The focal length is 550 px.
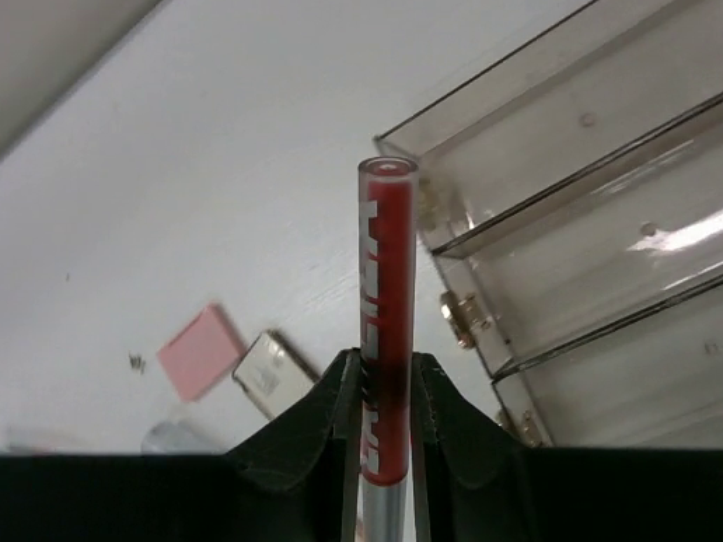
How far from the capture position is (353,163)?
412mm

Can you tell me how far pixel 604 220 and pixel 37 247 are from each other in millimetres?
525

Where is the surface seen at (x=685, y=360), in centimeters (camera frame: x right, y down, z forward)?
(19.2, 5.3, 31.4)

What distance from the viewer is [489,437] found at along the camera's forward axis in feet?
0.281

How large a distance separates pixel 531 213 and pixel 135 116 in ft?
1.198

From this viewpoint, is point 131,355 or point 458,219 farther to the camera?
point 131,355

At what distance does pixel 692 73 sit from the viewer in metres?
0.314

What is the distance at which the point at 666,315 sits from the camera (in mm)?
319

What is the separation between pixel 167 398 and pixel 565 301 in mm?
344

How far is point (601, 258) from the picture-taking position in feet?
1.097

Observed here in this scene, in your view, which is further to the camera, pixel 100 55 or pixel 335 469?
pixel 100 55

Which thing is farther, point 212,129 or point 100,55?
point 100,55

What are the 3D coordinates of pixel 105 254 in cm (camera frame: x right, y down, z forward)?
(-23.6, -1.5, 52.0)

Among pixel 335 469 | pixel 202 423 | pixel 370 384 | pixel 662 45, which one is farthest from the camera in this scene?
pixel 202 423

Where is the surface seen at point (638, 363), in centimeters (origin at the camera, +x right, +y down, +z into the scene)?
(16.8, 5.6, 32.5)

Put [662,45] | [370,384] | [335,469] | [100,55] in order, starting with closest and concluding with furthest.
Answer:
[335,469] < [370,384] < [662,45] < [100,55]

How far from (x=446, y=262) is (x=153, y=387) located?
0.307 metres

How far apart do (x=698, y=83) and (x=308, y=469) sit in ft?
1.130

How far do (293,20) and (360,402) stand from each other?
1.260 ft

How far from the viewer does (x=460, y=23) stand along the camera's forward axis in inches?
14.91

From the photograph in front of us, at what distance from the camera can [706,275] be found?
31.0 centimetres

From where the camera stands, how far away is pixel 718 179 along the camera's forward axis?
0.308 metres

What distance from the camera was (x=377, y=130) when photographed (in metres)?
0.404
